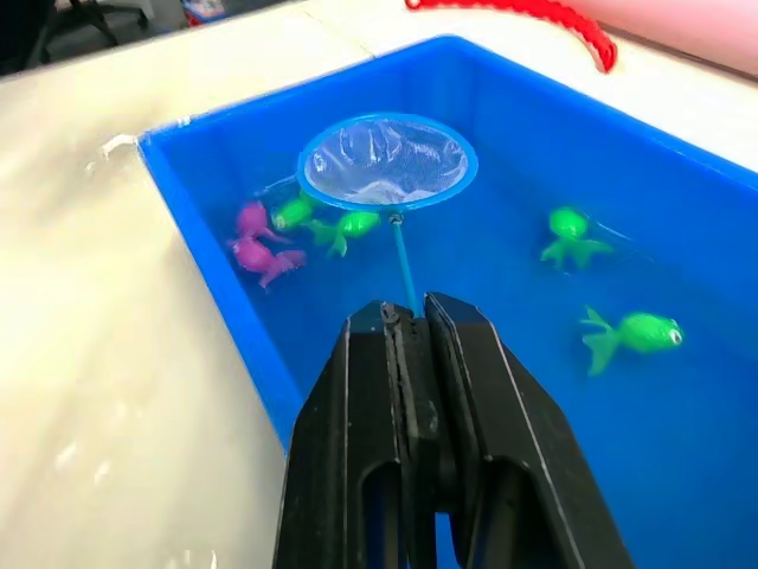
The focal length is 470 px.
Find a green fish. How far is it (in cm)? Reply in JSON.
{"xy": [643, 332], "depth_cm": 19.2}
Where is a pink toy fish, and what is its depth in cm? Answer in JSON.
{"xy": [254, 257], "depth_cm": 24.2}
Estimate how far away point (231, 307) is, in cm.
16.9
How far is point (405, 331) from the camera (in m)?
0.078
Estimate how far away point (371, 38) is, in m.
0.531
